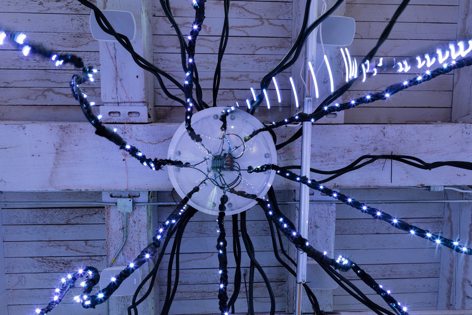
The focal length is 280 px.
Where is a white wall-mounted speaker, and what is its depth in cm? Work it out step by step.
Location: (117, 23)
Edge pixels: (90, 27), (135, 23)
Apparent span = sqrt((135 - 90)^2 + (27 - 23)^2) = 45 px
Real span: about 25.6 cm
Depth = focal length * real span / apparent span = 280 * 25.6 / 45 = 159.3 cm
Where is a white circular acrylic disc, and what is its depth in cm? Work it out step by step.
Location: (215, 146)
Edge pixels: (170, 181), (272, 140)
Apparent span = sqrt((272 - 170)^2 + (181 - 140)^2) = 110 px
Real span: about 63.3 cm
Depth = focal length * real span / apparent span = 280 * 63.3 / 110 = 161.1 cm
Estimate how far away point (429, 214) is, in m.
2.407
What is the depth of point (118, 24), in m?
1.585
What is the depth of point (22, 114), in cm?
218.2
